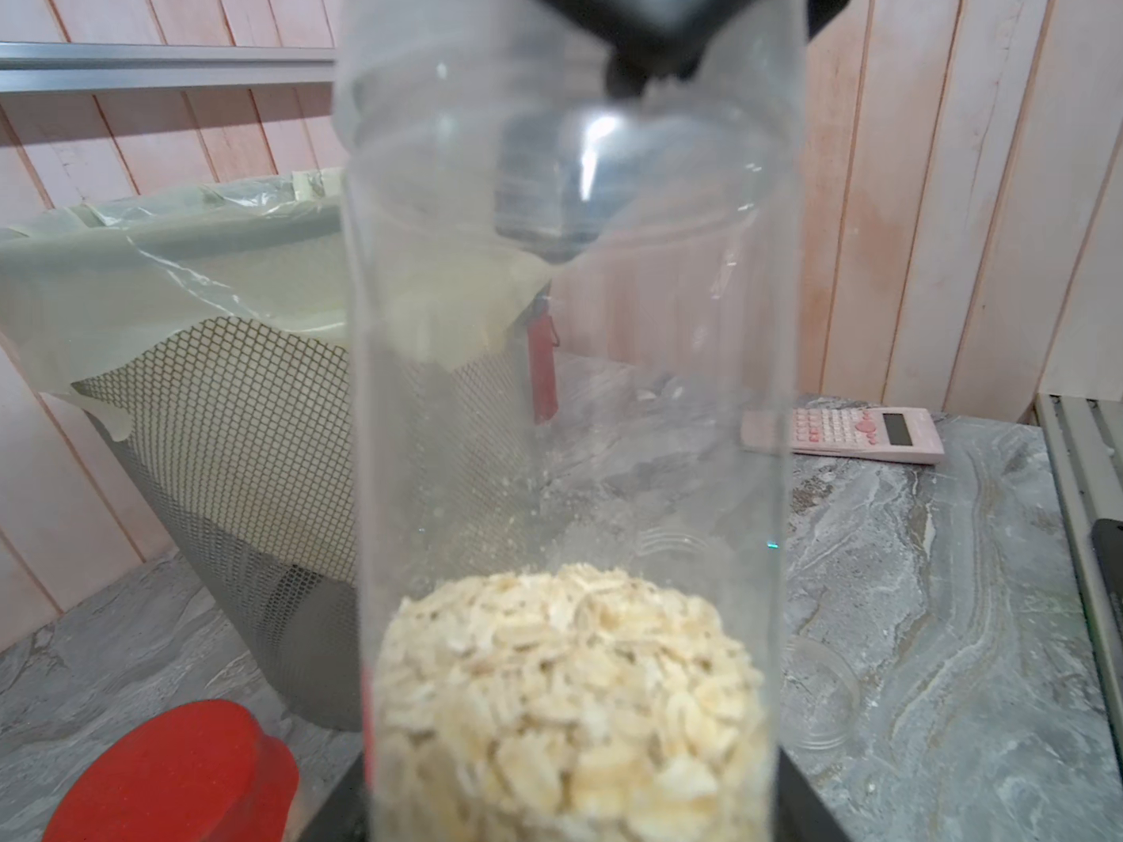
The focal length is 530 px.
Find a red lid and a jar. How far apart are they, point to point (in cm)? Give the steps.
Red lid: at (170, 817), depth ~ 17.1 cm
Jar: at (634, 210), depth ~ 6.8 cm
Gap across the image ~ 19.9 cm
Depth gap = 17.1 - 6.8 = 10.3 cm
Total distance = sqrt(gap across the image**2 + depth gap**2) = sqrt(19.9**2 + 10.3**2) = 22.4 cm
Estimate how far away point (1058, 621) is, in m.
0.349
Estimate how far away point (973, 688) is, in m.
0.317
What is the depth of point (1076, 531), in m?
0.409
